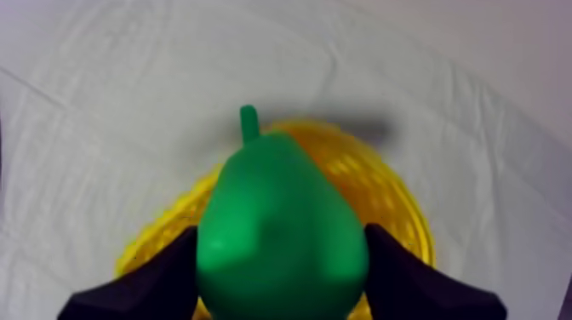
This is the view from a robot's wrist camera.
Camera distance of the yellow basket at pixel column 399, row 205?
22.5 cm
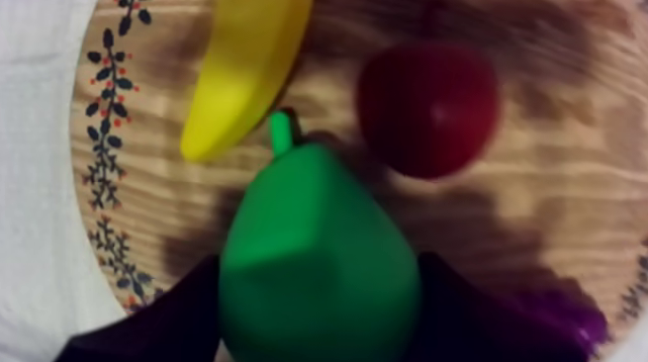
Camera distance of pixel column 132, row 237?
15.4 cm
